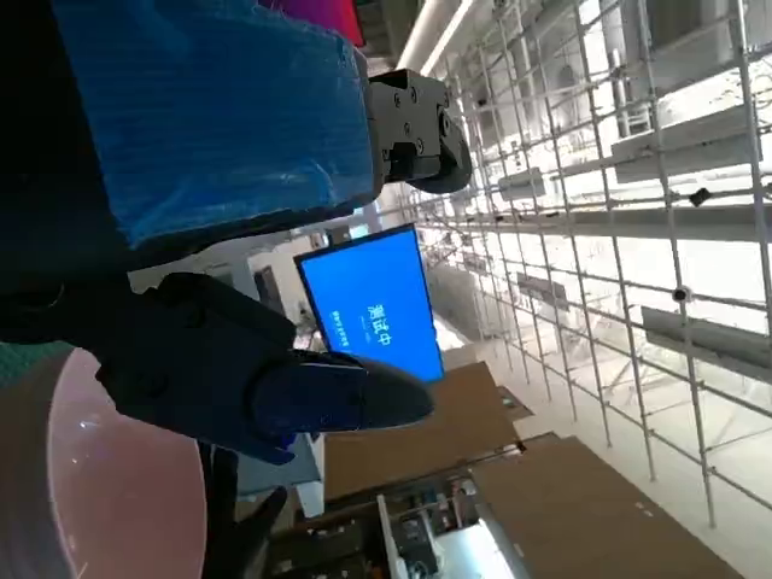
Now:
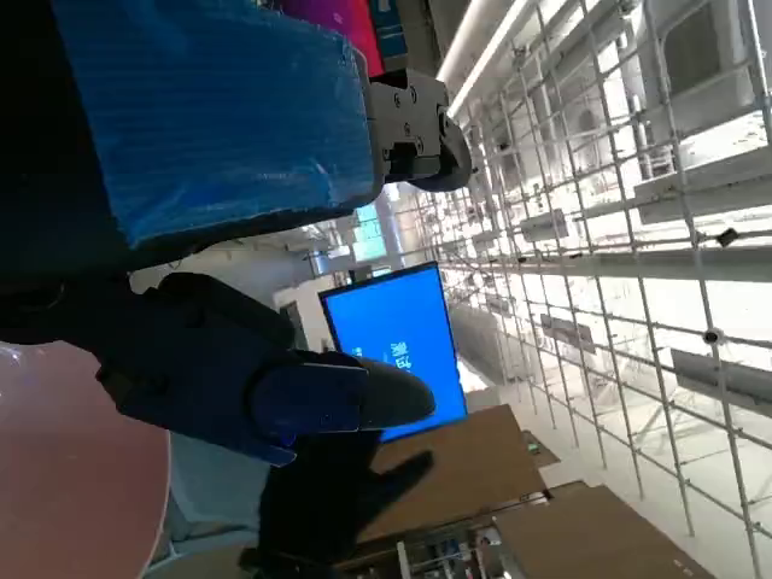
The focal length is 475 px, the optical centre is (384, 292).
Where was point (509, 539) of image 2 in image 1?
[484, 490]
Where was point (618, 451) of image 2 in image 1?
[588, 404]
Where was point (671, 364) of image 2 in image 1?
[641, 321]
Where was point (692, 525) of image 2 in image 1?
[654, 471]
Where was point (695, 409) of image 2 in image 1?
[661, 363]
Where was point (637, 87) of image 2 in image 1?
[617, 41]
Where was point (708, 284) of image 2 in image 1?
[679, 243]
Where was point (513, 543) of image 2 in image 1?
[488, 494]
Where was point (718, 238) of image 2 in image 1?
[690, 197]
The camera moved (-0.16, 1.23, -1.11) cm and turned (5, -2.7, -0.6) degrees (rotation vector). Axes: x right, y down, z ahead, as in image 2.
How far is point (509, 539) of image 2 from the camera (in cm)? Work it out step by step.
In image 1: (484, 490)
Lens distortion: small
With the camera's turn undone = (484, 490) rotated by (-5, 2.7, 0.6) degrees = (510, 544)
Disparity in y = 544 - 539 = 5 px, too small to triangulate
Depth by eye ≈ 293.4 cm
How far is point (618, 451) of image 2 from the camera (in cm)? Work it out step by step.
In image 1: (588, 404)
Lens distortion: small
With the camera's turn undone = (588, 404) rotated by (-5, 2.7, 0.6) degrees = (619, 454)
Disparity in y = 454 - 451 = 3 px, too small to triangulate
Depth by eye ≈ 379.9 cm
